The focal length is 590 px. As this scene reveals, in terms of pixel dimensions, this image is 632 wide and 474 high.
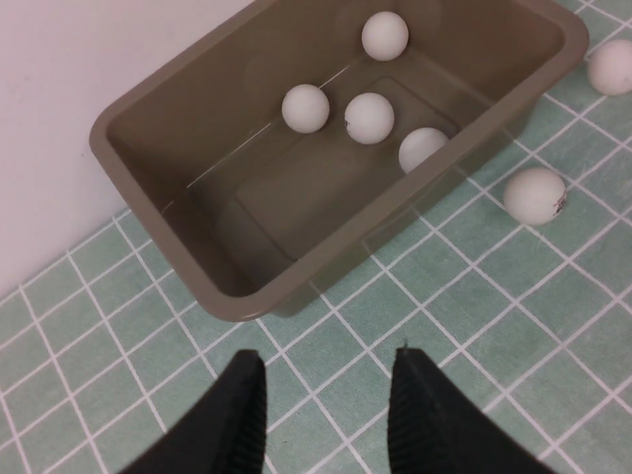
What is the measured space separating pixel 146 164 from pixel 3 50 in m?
0.129

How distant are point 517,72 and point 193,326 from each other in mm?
310

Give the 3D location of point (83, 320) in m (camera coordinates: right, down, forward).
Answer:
(-0.187, 0.067, 0.479)

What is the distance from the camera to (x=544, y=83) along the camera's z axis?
0.375m

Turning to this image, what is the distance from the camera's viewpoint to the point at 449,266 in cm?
42.6

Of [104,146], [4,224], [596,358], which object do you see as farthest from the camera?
[4,224]

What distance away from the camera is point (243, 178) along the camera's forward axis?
1.676 feet

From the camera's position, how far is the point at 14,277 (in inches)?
20.10

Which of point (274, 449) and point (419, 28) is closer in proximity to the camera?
point (274, 449)

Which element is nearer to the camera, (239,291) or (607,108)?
(239,291)

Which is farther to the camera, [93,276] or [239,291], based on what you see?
[93,276]

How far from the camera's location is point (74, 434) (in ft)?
1.410

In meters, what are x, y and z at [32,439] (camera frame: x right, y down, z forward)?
(-0.208, 0.149, 0.435)

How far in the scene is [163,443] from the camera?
0.080 metres

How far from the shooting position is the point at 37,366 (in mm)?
466

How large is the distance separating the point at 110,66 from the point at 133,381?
0.234 meters

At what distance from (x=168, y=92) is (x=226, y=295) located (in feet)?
0.625

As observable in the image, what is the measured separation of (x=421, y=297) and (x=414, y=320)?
18 mm

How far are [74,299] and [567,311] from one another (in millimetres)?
377

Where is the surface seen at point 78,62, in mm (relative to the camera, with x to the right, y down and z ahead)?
(-168, -124, 425)

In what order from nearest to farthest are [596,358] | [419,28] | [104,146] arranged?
[596,358]
[104,146]
[419,28]

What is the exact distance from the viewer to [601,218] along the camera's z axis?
416 mm

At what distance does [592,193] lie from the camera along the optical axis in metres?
0.427
